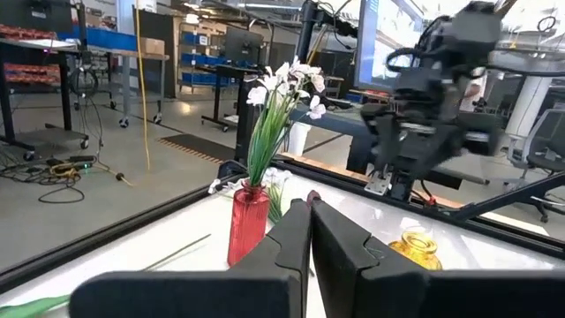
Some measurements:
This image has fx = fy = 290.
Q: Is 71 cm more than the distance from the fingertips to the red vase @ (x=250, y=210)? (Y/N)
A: Y
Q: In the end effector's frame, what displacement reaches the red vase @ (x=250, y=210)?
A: left 5.8 cm, then down 13.9 cm, then forward 24.4 cm
